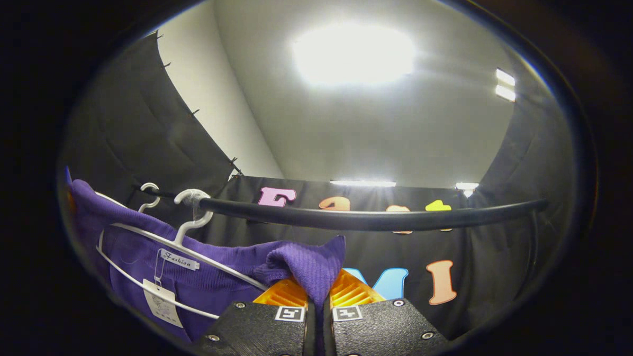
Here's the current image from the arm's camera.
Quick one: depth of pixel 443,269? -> About 20.2 inches from the camera.
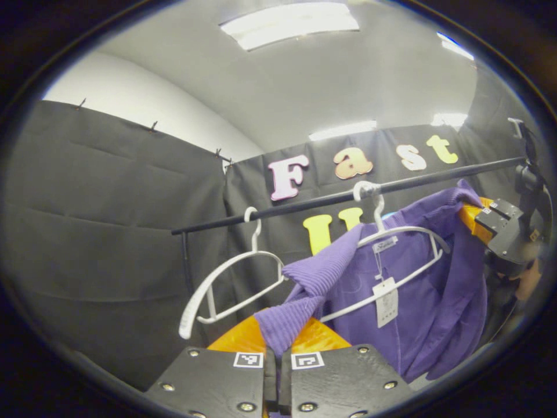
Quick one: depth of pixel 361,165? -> About 41.9 inches from the camera.
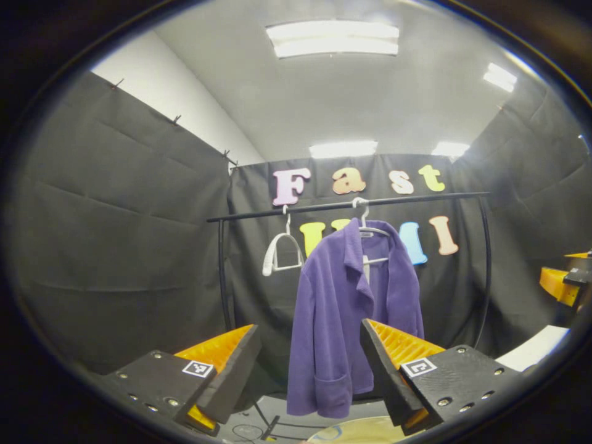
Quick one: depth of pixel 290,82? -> About 72.8 inches from the camera.
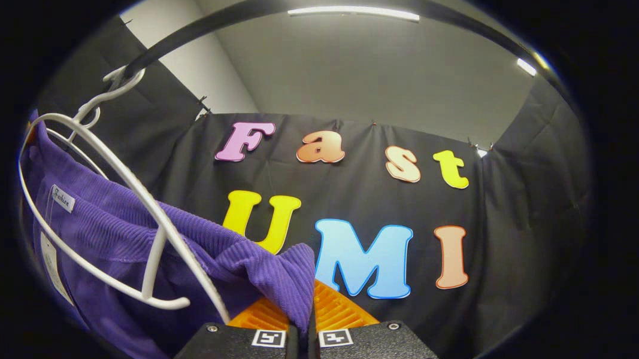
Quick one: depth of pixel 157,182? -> About 30.5 inches from the camera.
